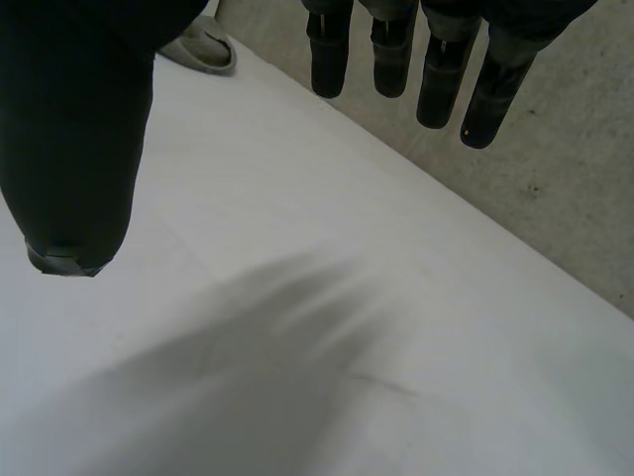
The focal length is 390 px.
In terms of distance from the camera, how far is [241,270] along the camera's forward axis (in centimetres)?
24.4

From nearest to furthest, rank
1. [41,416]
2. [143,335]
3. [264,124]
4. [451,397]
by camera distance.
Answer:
1. [41,416]
2. [143,335]
3. [451,397]
4. [264,124]

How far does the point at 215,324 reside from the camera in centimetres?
20.2

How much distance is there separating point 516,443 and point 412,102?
586 millimetres

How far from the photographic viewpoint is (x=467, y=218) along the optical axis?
572 millimetres

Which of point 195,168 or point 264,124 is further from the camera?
point 264,124

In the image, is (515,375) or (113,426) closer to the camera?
(113,426)

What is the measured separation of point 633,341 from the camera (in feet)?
1.566

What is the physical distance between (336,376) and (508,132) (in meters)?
0.551

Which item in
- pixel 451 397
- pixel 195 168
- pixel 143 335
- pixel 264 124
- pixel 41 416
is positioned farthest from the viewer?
pixel 264 124

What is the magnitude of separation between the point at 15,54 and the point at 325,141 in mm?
497

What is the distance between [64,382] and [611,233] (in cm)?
67.0

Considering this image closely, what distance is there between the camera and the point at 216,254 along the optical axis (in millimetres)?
245

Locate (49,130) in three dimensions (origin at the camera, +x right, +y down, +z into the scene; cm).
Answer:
(-4.7, -1.9, 6.9)

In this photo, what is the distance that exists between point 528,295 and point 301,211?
0.929ft

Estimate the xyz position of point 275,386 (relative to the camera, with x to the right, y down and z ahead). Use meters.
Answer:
(-0.018, 0.073, 0.188)

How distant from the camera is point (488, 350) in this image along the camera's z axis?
0.985 ft

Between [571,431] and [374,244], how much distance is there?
196 mm

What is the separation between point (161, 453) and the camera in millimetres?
143

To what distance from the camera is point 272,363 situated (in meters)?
0.198

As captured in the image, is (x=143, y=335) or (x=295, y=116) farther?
(x=295, y=116)

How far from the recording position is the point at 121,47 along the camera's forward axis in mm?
65

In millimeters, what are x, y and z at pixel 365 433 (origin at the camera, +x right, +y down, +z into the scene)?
(25, 97, 190)
